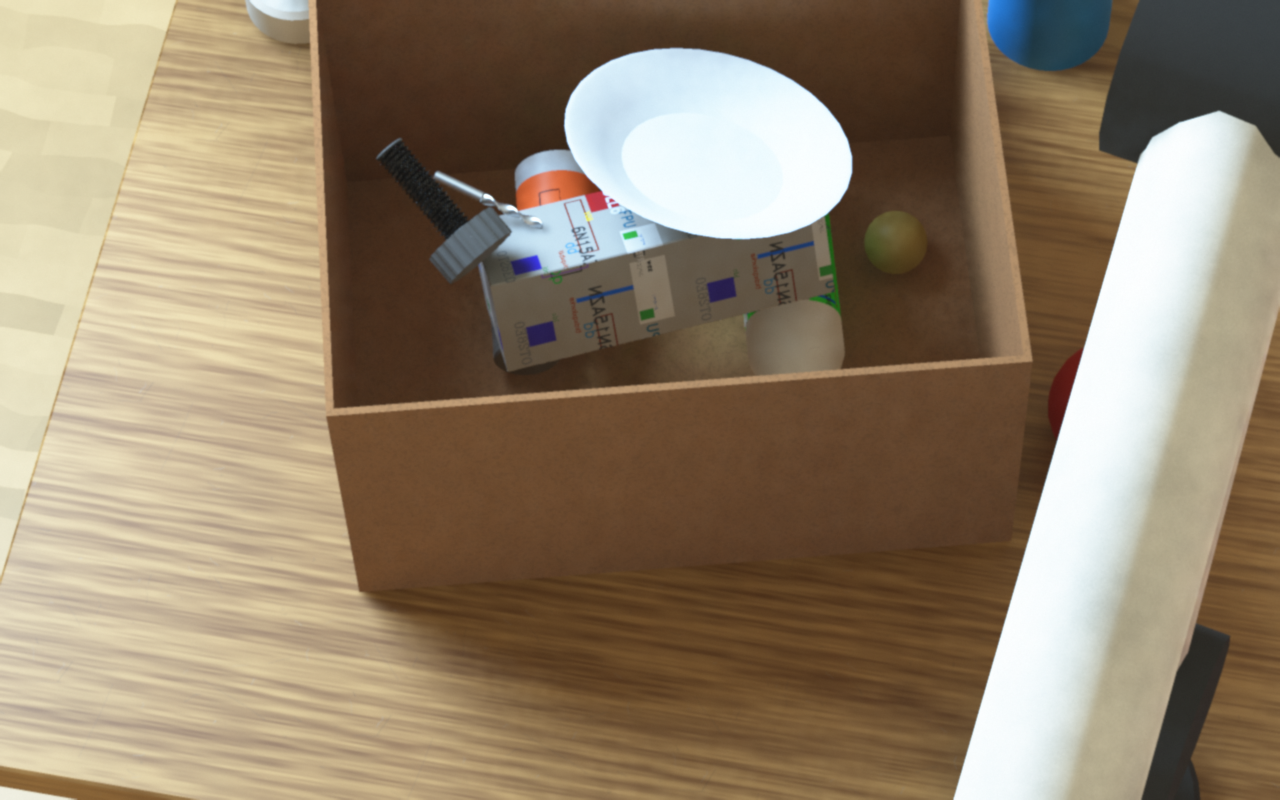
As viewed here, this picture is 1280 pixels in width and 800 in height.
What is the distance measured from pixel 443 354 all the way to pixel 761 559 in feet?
0.809

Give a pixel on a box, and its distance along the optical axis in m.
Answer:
(633, 278), 2.419 m

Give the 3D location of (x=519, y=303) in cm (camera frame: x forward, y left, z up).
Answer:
(241.2, 7.1, 5.7)

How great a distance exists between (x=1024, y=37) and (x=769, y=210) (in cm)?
30.9

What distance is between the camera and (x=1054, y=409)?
247.8 centimetres

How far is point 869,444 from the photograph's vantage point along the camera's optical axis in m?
2.370

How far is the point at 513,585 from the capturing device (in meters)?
2.484

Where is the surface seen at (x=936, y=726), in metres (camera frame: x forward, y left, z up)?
(2.431, -0.177, -0.195)

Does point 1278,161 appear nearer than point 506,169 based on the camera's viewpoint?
Yes

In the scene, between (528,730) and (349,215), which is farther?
(349,215)

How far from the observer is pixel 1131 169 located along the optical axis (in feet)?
8.597

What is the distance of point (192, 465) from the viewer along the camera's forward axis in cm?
253.1

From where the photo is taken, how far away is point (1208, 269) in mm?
1819

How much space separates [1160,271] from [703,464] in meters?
0.594

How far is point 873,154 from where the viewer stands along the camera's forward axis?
2627mm

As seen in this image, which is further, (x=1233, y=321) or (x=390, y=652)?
(x=390, y=652)

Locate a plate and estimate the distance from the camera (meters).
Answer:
[708, 143], 2.447 meters

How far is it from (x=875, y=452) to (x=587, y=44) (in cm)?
33.1

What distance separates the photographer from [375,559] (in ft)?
8.034
